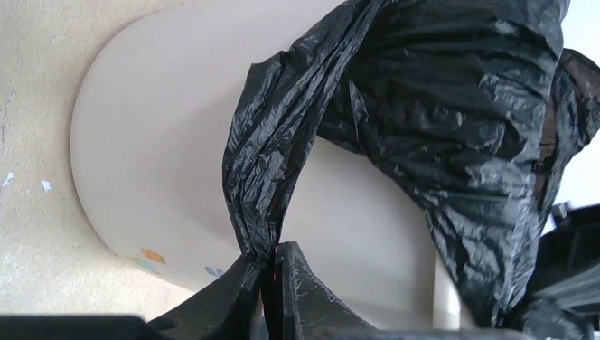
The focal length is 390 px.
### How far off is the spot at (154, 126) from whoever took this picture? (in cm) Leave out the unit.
19.7

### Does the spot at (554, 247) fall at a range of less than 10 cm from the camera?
no

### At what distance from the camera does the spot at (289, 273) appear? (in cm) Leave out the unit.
10.8

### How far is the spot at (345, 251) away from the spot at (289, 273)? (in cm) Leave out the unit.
5.1

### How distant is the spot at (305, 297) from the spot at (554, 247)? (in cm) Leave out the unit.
24.1

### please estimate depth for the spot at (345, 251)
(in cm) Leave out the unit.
15.4

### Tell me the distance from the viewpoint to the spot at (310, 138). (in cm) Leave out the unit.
13.1

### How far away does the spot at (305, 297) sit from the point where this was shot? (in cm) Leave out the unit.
9.0

